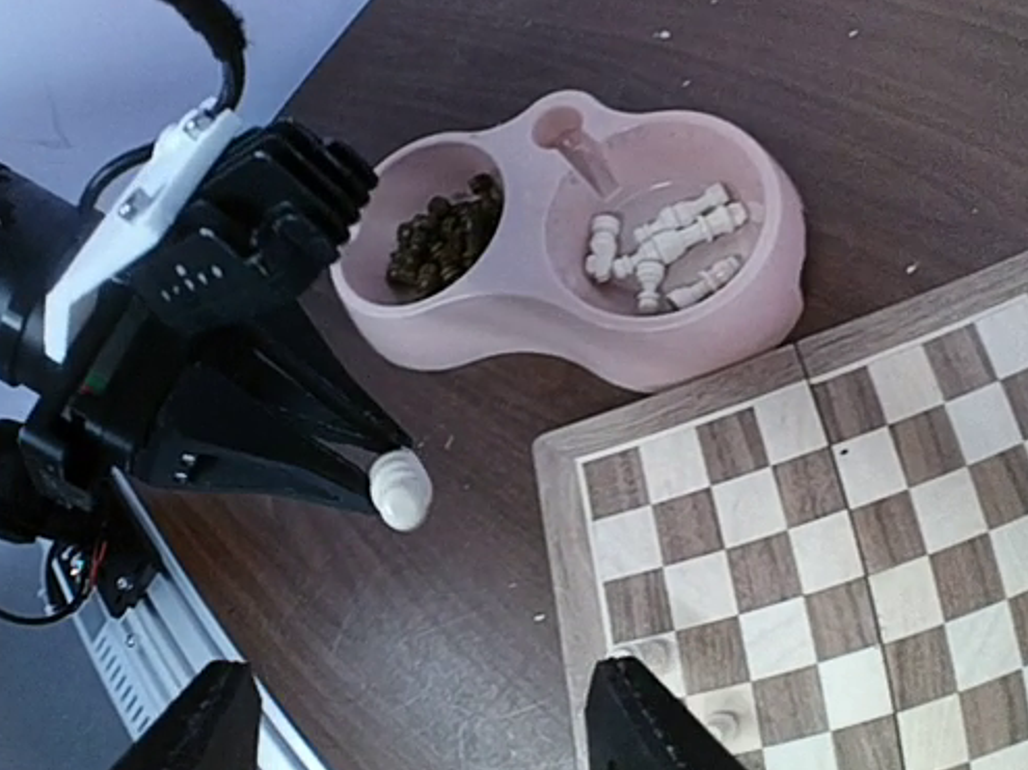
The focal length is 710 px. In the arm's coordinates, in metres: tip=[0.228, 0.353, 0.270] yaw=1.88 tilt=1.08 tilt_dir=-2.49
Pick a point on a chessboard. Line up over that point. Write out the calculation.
Chessboard: pixel (819, 530)
Spot straight below the gripper: (715, 687)
Offset right in the image ≈ 0.057 m
Offset up in the image ≈ 0.058 m
Image right, in the arm's axes = (cos(yaw), sin(yaw)) = (cos(1.88), sin(1.88)) = (-0.304, 0.953)
Image up, in the arm's axes = (-sin(yaw), cos(yaw)) = (-0.953, -0.304)
Move = offset right * image right + offset up * image up = 0.057 * (-0.304, 0.953) + 0.058 * (-0.953, -0.304) = (-0.073, 0.037) m
Goal = tip + move = (0.228, 0.353) + (-0.073, 0.037) = (0.155, 0.390) m
Length of the move = sqrt((-0.073)^2 + 0.037^2) = 0.082 m
Already lined up (within 0.02 m)? 0.082 >= 0.02, so no
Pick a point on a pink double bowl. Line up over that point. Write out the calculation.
Pink double bowl: pixel (574, 160)
Spot straight below the gripper: (715, 687)
Offset right in the image ≈ -0.018 m
Offset up in the image ≈ 0.291 m
Image right, in the arm's axes = (cos(yaw), sin(yaw)) = (cos(1.88), sin(1.88)) = (-0.304, 0.953)
Image up, in the arm's axes = (-sin(yaw), cos(yaw)) = (-0.953, -0.304)
Move = offset right * image right + offset up * image up = -0.018 * (-0.304, 0.953) + 0.291 * (-0.953, -0.304) = (-0.272, -0.106) m
Goal = tip + move = (0.228, 0.353) + (-0.272, -0.106) = (-0.044, 0.247) m
Length of the move = sqrt((-0.272)^2 + (-0.106)^2) = 0.292 m
Already lined up (within 0.02 m)? 0.292 >= 0.02, so no
